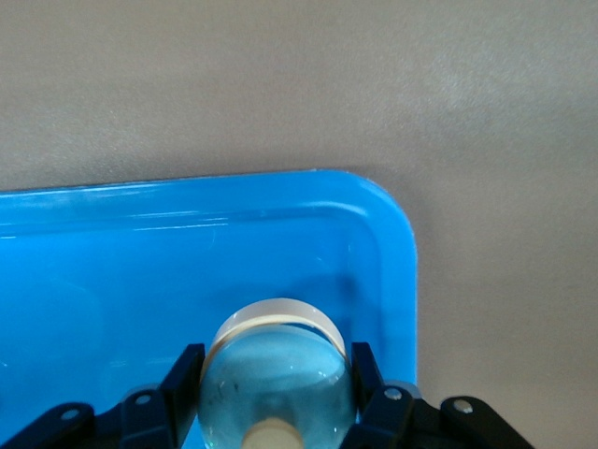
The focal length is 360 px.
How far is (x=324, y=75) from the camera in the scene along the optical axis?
0.523 ft

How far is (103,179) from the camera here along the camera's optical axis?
0.572 ft

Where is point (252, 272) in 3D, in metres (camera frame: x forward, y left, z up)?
(0.178, 0.024, -0.023)

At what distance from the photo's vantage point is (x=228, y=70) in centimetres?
16.1

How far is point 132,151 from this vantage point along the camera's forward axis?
0.17 meters

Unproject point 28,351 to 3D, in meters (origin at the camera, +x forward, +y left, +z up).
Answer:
(0.195, 0.149, -0.068)

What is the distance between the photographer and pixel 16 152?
0.568 ft

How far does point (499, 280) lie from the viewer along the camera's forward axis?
178 millimetres

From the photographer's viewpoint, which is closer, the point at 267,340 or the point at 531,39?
the point at 267,340

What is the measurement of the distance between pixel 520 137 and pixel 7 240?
25.3cm

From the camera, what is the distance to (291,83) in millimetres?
161

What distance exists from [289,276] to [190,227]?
2.10 inches

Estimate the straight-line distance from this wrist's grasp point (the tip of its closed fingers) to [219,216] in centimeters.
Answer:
6.9

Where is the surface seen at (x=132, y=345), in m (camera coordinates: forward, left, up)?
(0.191, 0.090, -0.064)

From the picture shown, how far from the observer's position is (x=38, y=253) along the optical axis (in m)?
0.18

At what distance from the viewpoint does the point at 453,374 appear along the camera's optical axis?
0.624ft

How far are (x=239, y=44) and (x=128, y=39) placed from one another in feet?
0.16

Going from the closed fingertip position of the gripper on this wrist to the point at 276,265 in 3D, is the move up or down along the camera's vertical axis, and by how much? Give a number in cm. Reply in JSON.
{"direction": "up", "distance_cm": 4.1}

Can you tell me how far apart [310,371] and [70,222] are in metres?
0.13

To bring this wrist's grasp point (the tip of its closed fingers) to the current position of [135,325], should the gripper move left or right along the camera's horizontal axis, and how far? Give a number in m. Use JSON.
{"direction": "left", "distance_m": 0.076}

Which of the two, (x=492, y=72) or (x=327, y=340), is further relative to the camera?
(x=492, y=72)

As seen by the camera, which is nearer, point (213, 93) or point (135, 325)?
point (213, 93)

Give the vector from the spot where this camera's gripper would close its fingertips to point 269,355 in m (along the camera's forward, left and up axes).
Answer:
(-0.044, 0.000, 0.017)

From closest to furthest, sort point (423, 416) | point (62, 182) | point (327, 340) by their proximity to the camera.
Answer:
point (423, 416) < point (327, 340) < point (62, 182)

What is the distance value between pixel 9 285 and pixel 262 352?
15.4 centimetres

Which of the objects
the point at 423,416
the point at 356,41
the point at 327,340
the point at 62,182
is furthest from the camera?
the point at 62,182

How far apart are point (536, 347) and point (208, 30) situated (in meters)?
0.22
